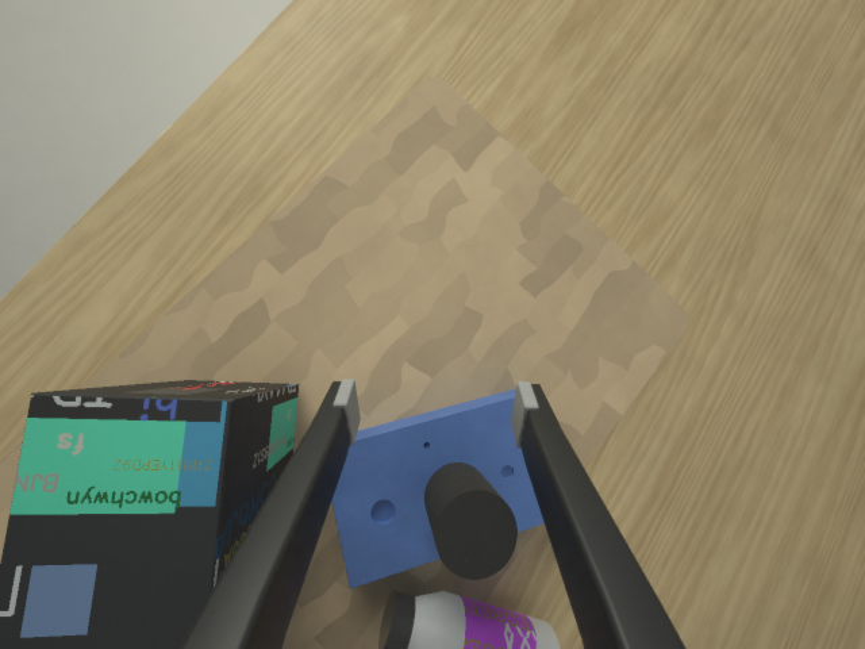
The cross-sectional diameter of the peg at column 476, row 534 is 41 mm.
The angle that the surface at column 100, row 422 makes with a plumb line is 90 degrees.
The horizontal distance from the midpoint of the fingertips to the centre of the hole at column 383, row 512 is 76 mm.
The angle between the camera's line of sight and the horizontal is 80 degrees.
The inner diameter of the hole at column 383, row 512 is 15 mm.
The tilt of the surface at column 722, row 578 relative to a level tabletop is 0 degrees.
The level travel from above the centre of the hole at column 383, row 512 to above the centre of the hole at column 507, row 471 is 81 mm.
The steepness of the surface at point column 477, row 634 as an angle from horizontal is 45 degrees.
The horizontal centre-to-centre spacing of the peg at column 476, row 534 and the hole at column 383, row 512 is 46 mm.
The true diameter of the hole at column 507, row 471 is 8 mm.
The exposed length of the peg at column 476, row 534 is 48 mm.
